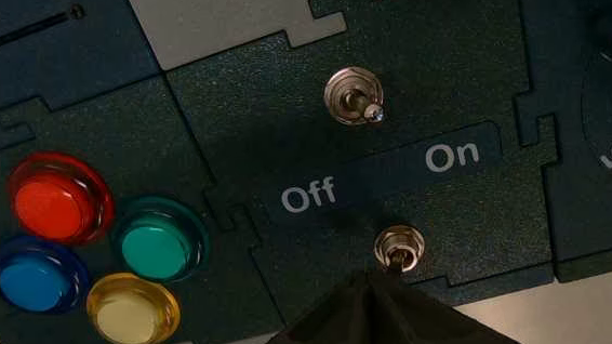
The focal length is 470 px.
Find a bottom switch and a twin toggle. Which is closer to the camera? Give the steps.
Bottom switch: pixel (398, 250), depth: about 15.5 cm
Twin toggle: pixel (355, 96), depth: about 13.3 cm
Compare the depths: 13.3 < 15.5
Answer: twin toggle
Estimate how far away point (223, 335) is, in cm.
17.9
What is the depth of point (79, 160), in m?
0.144
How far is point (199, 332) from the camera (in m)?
0.178
